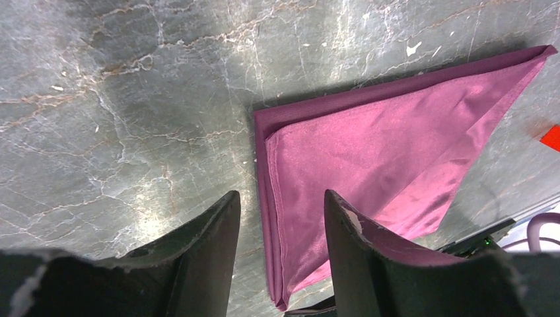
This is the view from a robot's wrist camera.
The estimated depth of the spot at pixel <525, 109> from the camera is 12 inches.
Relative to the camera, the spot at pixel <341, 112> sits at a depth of 7 inches.
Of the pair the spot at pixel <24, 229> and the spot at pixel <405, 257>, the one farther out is the spot at pixel <24, 229>.
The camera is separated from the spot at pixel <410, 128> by 8 inches.
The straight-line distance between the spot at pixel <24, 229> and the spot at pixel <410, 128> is 10 inches.
